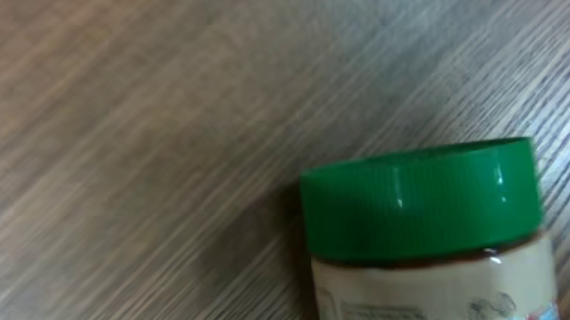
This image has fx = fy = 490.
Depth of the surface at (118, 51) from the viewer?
6.2 inches.

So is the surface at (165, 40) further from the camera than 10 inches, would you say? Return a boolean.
False

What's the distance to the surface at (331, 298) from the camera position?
5.2 inches.

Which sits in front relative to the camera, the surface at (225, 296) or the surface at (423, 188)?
The surface at (423, 188).

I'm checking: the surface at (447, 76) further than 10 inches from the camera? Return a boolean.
False

